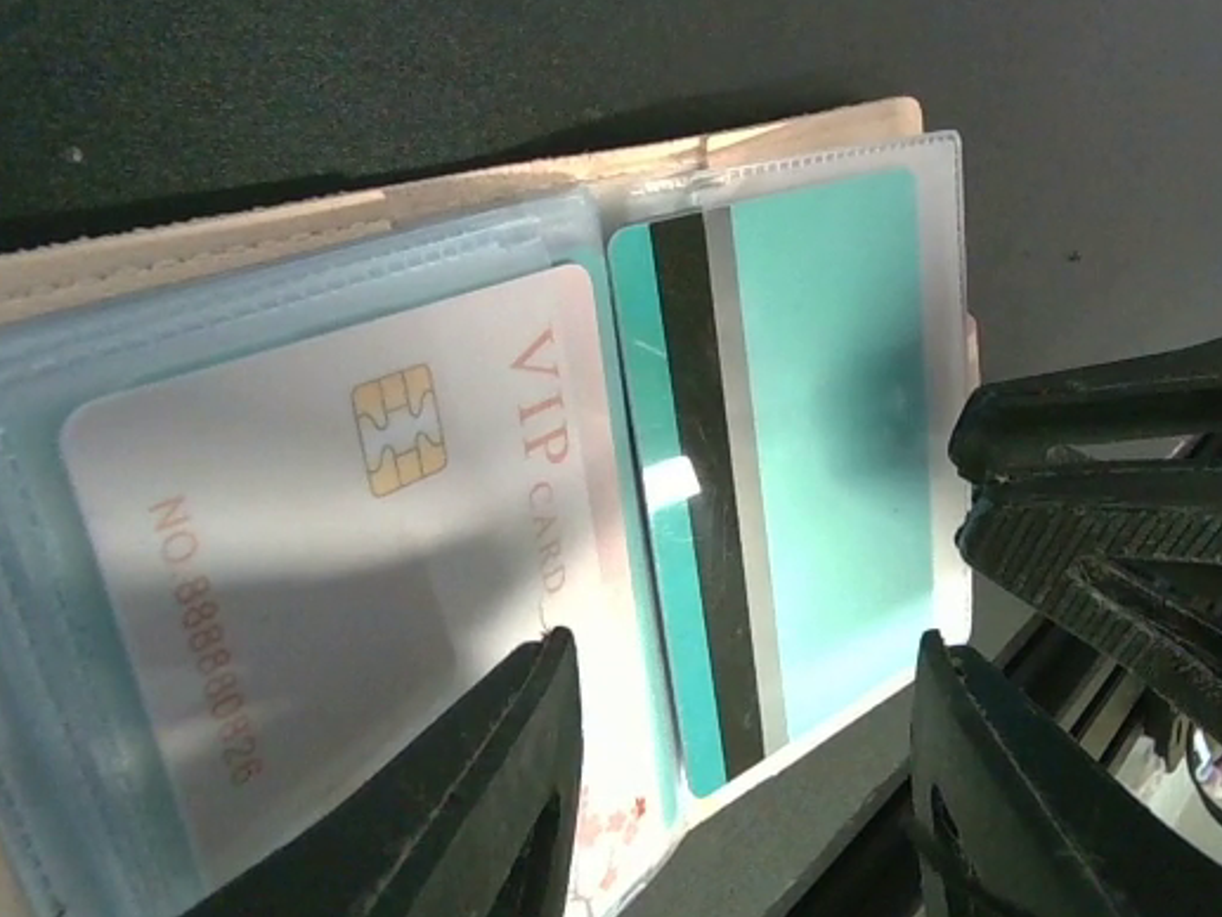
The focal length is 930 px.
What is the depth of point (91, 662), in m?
0.073
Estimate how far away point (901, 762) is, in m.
0.205
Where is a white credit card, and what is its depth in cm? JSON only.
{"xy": [332, 518], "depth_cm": 8.5}
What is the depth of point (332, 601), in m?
0.086
